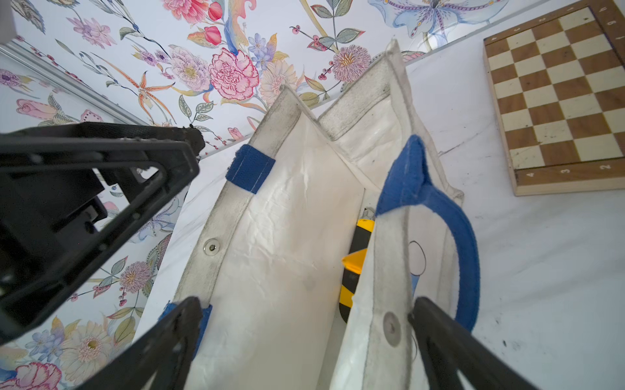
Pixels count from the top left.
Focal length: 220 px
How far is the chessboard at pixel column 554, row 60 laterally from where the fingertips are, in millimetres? right by 311
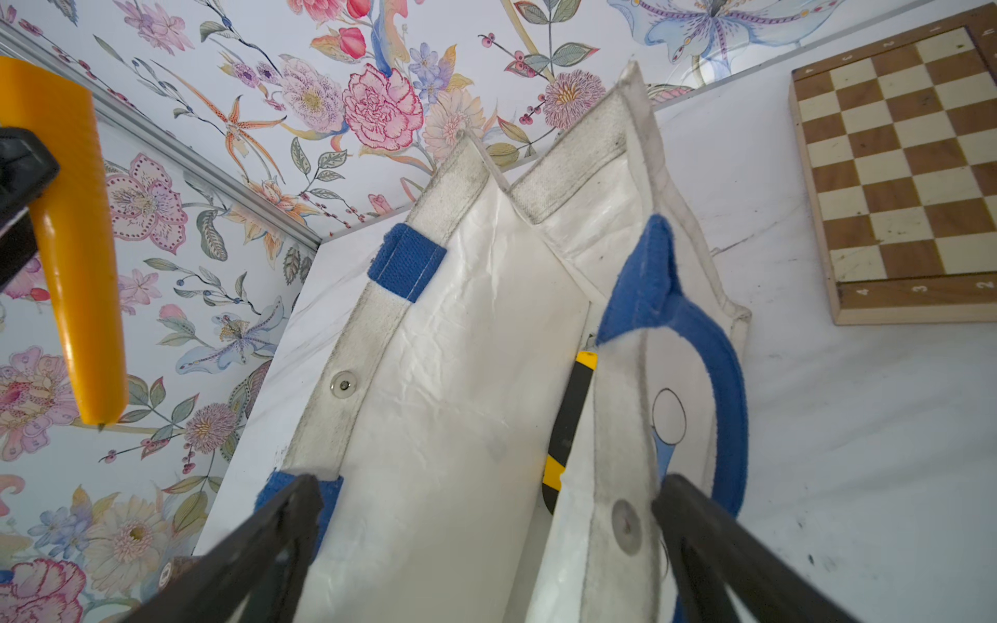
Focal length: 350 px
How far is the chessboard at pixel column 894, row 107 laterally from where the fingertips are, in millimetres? right by 325
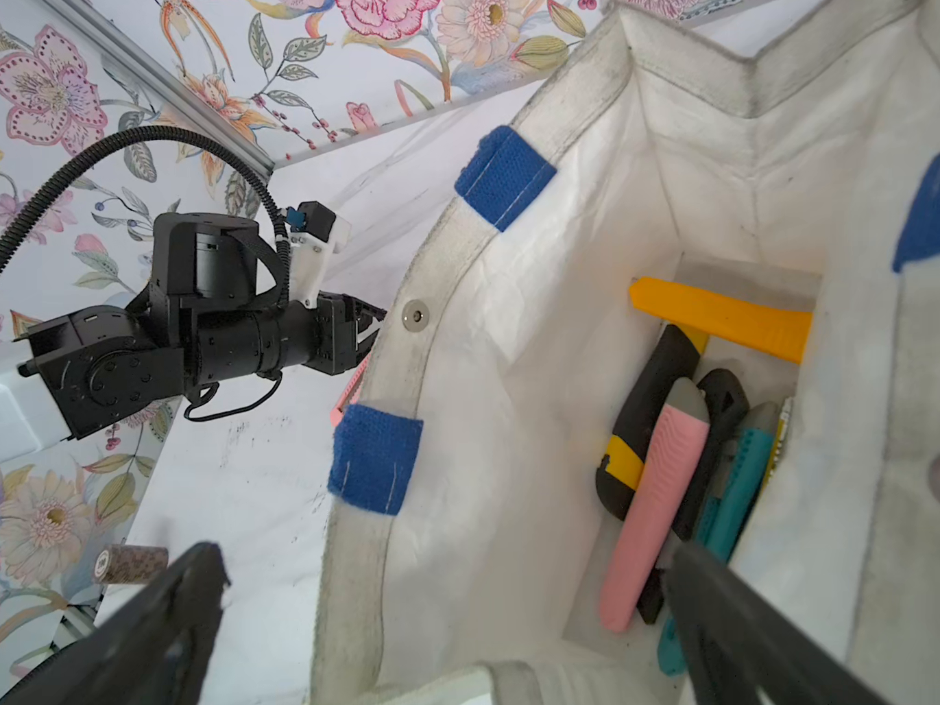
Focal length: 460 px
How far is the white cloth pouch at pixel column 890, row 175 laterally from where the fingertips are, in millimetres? right by 152
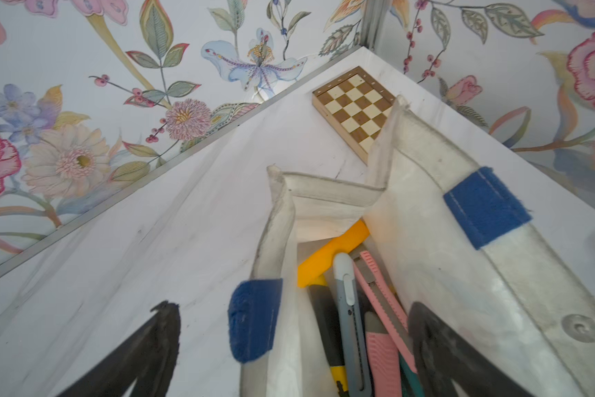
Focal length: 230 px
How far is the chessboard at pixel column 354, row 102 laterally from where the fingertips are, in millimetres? right by 113
